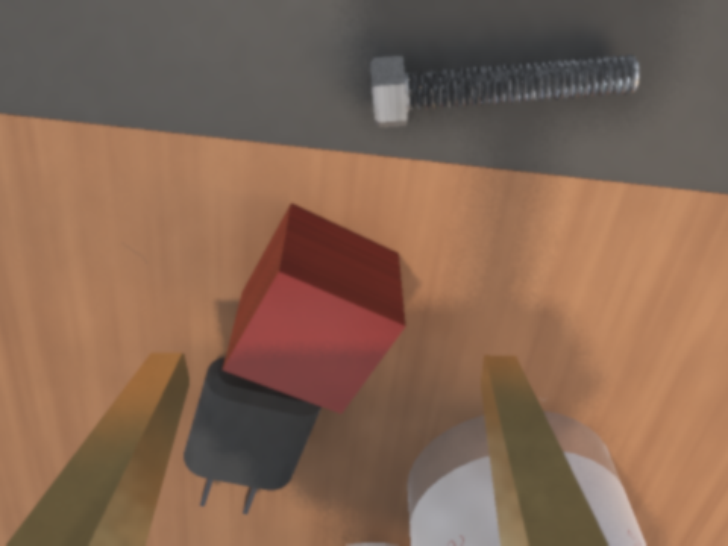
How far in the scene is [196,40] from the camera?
0.14 metres

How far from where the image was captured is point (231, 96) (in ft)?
0.47

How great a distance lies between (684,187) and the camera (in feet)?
0.51

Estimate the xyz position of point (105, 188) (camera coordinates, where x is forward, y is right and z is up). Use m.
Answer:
(0.153, -0.058, 0.019)

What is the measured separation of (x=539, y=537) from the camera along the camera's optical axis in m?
0.09

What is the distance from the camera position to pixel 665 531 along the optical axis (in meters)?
0.23

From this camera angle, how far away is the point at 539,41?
0.444 feet

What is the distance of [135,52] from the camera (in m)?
0.14

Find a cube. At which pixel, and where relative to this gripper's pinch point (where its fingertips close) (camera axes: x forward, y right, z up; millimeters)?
[317,311], offset (-3, -3, 12)

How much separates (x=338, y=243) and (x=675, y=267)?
0.09 m

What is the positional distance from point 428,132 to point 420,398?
80 mm

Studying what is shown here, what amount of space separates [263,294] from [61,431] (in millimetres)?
98

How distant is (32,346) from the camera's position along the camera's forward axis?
0.18 m

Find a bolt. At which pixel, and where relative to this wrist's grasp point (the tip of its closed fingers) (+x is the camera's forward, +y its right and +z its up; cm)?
(496, 84), offset (-0.9, 3.2, 5.7)

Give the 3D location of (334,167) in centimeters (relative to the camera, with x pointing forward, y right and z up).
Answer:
(15.0, -0.7, 2.4)

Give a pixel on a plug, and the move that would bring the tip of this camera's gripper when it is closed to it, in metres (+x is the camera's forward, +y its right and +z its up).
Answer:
[246, 434], offset (0.035, -0.024, -0.022)
